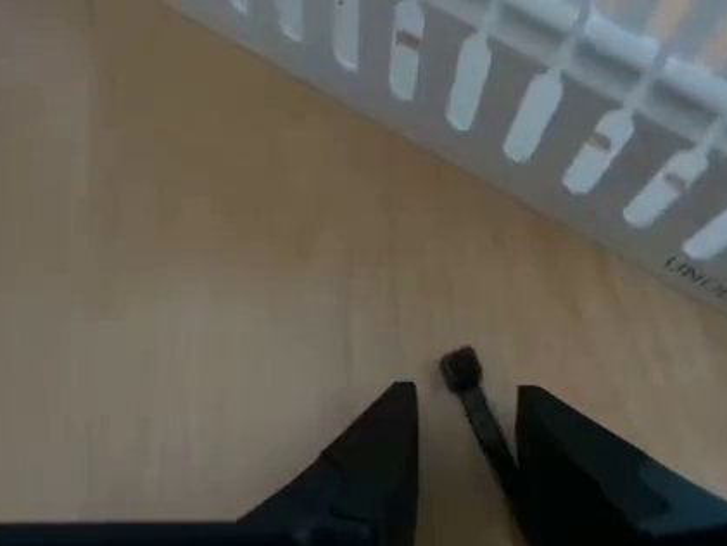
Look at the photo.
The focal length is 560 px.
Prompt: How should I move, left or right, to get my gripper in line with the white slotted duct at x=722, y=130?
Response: right

